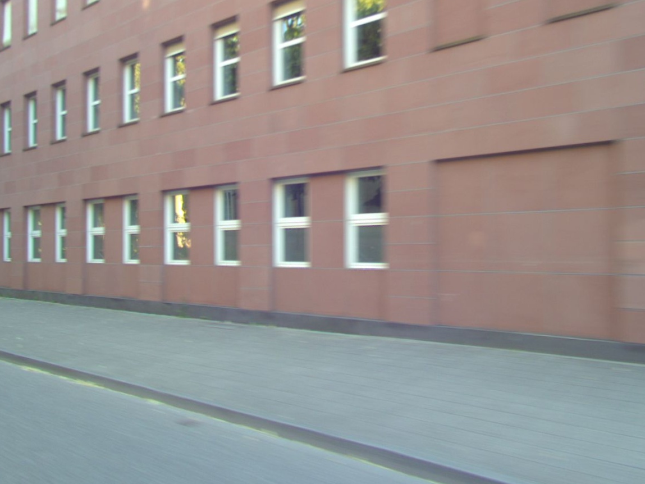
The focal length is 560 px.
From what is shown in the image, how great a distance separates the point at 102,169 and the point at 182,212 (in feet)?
7.87

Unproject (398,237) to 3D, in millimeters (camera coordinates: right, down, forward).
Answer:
(1089, -58, 8217)

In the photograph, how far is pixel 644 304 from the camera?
6494mm

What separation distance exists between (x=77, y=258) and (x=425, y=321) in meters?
9.08

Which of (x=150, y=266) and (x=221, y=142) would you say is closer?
(x=221, y=142)

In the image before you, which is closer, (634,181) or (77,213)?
(634,181)

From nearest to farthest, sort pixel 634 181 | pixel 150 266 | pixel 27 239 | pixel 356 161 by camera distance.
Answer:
pixel 634 181
pixel 356 161
pixel 150 266
pixel 27 239

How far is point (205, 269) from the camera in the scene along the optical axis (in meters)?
10.7

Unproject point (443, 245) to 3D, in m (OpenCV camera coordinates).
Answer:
(1.66, 0.04, 7.92)

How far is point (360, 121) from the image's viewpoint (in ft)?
28.2

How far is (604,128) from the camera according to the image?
22.0ft

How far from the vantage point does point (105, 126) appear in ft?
40.9

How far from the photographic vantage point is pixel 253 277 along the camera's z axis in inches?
387

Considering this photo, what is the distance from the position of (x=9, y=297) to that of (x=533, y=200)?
14052 millimetres

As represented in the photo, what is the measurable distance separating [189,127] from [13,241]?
771 cm

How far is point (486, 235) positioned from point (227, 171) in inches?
191

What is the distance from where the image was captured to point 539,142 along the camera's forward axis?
7126mm

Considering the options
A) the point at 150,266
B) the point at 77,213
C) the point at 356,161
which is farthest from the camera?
the point at 77,213

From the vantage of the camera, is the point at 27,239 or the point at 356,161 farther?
the point at 27,239

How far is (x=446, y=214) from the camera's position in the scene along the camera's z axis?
7.89 meters

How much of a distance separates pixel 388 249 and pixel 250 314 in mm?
2822

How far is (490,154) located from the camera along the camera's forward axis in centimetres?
759

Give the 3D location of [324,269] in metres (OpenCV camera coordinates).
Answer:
(0.02, 0.42, 9.10)
